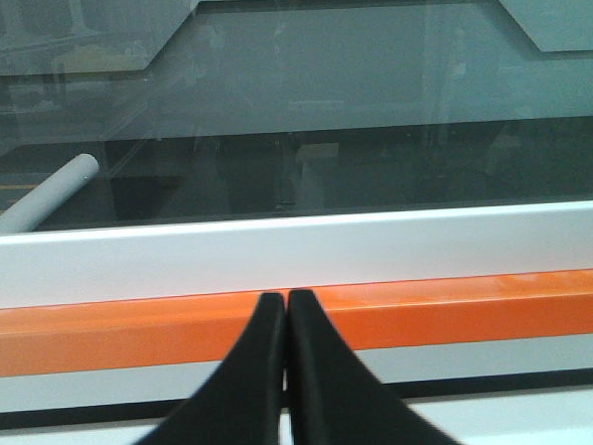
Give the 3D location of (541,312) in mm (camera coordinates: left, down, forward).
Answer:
(-118, 43, 247)

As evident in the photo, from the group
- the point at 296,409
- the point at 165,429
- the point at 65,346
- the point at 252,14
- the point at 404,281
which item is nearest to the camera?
the point at 165,429

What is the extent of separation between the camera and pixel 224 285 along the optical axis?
0.25 metres

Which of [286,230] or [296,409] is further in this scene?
[286,230]

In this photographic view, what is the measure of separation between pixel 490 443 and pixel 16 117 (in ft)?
3.16

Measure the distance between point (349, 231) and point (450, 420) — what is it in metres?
0.12

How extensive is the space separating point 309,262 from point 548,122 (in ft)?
2.77

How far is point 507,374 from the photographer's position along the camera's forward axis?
0.28 metres

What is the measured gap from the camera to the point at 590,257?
26.3 cm

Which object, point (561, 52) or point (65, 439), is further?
point (561, 52)

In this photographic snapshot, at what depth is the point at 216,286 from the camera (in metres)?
0.25

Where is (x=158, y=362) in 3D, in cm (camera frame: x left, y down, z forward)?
(6.6, 6.7, 23.9)

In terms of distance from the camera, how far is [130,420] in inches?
10.81

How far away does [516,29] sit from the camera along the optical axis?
880mm

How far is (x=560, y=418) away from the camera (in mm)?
269

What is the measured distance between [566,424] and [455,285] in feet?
0.31

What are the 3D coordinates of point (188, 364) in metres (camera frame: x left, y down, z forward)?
(0.056, 0.074, 0.262)

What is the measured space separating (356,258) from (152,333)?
0.343 ft

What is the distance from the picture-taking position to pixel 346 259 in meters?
0.25

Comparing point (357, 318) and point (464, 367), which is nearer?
point (357, 318)

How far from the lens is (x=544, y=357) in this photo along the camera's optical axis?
0.28 m

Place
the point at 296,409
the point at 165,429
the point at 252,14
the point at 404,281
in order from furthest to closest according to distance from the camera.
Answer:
the point at 252,14, the point at 404,281, the point at 296,409, the point at 165,429

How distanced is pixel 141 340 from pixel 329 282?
95 millimetres
